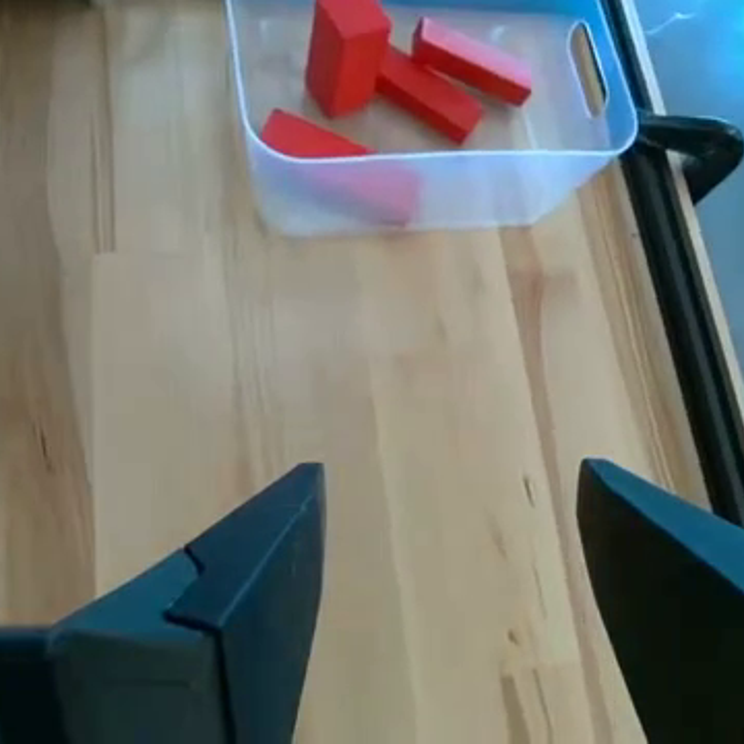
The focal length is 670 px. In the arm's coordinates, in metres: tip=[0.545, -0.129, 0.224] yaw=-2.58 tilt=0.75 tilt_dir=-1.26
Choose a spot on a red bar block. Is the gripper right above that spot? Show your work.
Red bar block: pixel (370, 189)
Where the gripper would land: (312, 577)
Gap right in the image ~ 0.014 m
Gap up in the image ~ 0.177 m
Image right, in the arm's axes = (cos(yaw), sin(yaw)) = (cos(-2.58), sin(-2.58)) = (-0.846, -0.533)
Image up, in the arm's axes = (-sin(yaw), cos(yaw)) = (0.533, -0.846)
Move = gap right * image right + gap up * image up = 0.014 * (-0.846, -0.533) + 0.177 * (0.533, -0.846) = (0.082, -0.157) m
Goal = tip + move = (0.545, -0.129) + (0.082, -0.157) = (0.627, -0.286) m
Length of the move = sqrt(0.082**2 + (-0.157)**2) = 0.177 m
Lined up (within 0.02 m)? 0.177 >= 0.02, so no
